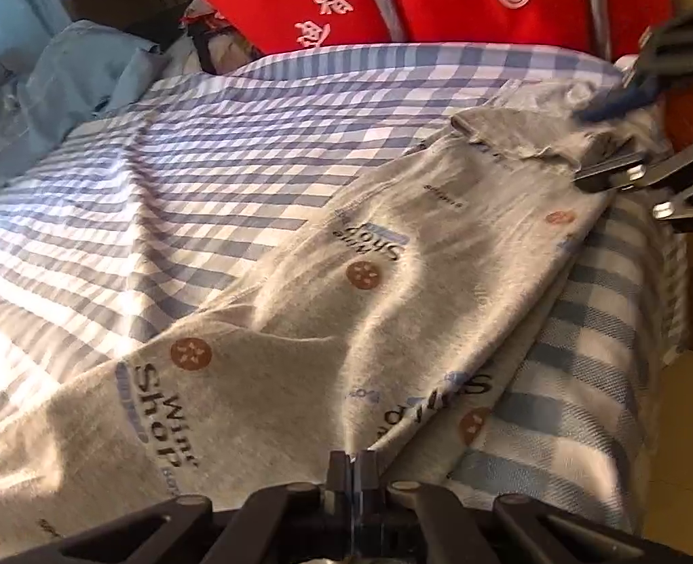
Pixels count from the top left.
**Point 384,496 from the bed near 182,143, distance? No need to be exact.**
56 cm.

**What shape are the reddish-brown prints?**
They are round, with a lighter pattern inside.

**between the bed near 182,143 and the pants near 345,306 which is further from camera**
The bed.

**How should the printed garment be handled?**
Grip it gently by the edges and smooth out the wrinkles before folding, so the soft fabric doesn't bunch up.

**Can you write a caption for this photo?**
Robot grippers work with a printed grey garment laid on a blue-and-white checked cloth.

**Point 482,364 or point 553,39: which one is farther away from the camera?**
Point 553,39.

